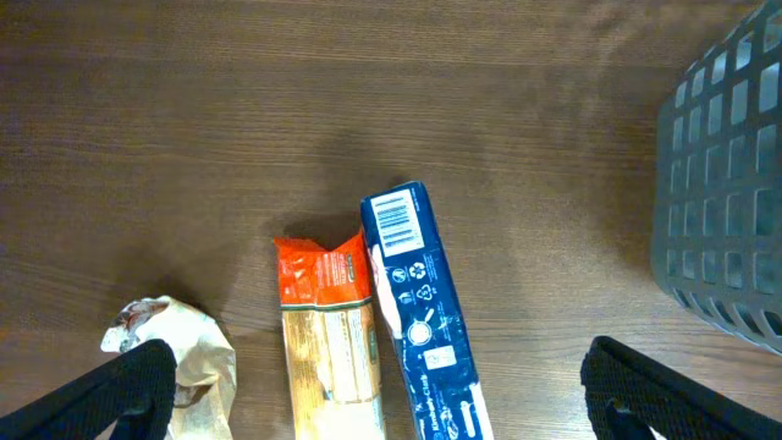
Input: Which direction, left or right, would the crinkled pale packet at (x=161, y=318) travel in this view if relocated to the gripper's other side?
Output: Right
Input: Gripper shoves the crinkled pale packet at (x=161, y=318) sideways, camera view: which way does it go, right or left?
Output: Left
